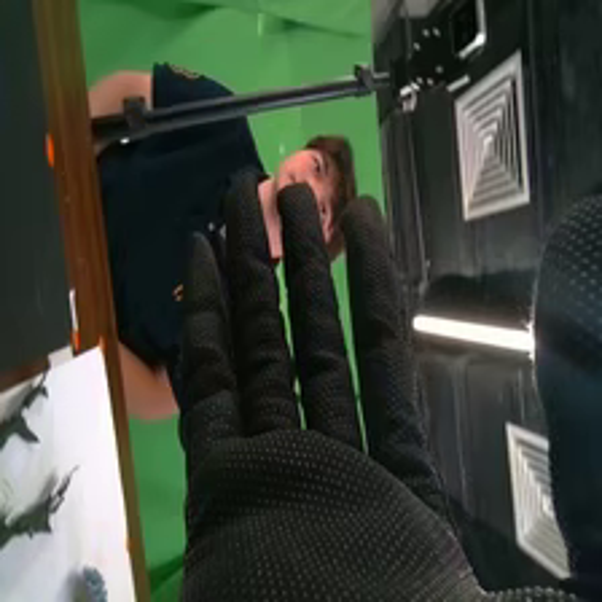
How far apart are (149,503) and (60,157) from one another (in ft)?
3.39

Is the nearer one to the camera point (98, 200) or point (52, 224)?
point (52, 224)

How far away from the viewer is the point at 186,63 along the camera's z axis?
4.281 ft

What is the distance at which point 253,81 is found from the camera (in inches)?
55.13

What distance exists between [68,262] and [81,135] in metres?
0.14

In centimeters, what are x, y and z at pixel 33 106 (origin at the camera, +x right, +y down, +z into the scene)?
(-26.3, -10.6, 29.3)

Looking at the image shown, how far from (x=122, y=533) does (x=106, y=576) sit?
0.172 feet

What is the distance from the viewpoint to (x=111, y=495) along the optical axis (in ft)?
1.17

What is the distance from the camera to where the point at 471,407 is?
1.62 m

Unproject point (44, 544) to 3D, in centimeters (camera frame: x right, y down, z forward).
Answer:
(-20.4, 10.8, 23.7)

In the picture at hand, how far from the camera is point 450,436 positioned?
1.76 metres

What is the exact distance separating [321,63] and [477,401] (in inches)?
50.46

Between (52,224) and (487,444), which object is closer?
(52,224)

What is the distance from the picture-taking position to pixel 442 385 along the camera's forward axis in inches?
69.57

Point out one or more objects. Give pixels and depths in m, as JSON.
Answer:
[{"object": "white sheet", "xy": [68, 463], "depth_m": 0.279}]

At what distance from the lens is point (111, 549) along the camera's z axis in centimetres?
34.2

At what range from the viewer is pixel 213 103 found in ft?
1.66

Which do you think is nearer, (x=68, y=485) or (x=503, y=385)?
(x=68, y=485)
